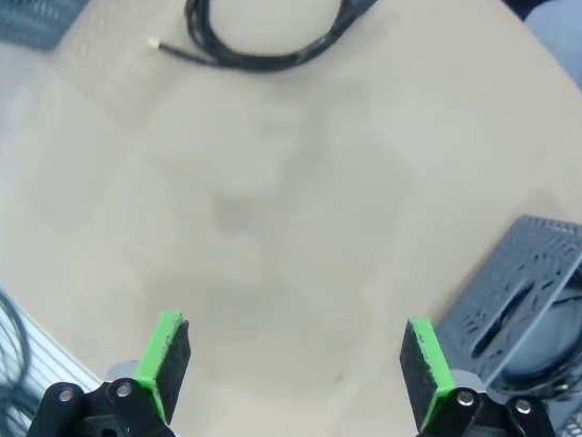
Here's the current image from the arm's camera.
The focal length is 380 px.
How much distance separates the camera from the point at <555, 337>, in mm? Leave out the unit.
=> 355
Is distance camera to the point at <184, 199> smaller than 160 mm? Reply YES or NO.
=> NO.
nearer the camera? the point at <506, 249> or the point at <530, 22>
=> point at <506, 249>
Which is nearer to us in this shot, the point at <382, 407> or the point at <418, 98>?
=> point at <418, 98>
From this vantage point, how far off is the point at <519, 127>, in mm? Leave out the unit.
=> 325
